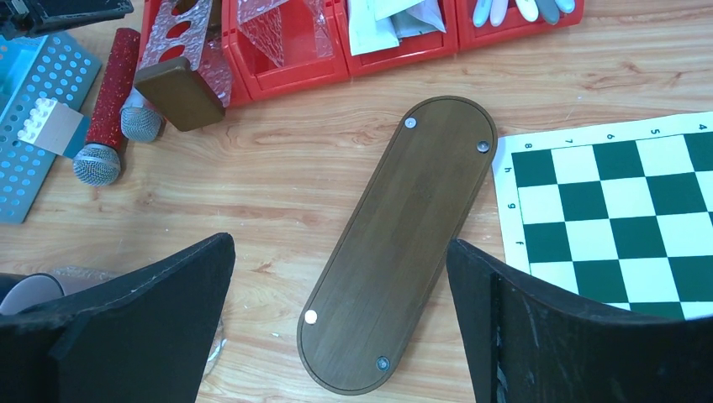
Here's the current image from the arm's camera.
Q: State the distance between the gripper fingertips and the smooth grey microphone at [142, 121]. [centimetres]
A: The gap is 41.6 centimetres.
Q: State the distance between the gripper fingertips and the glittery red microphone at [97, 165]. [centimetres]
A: The gap is 43.4 centimetres.
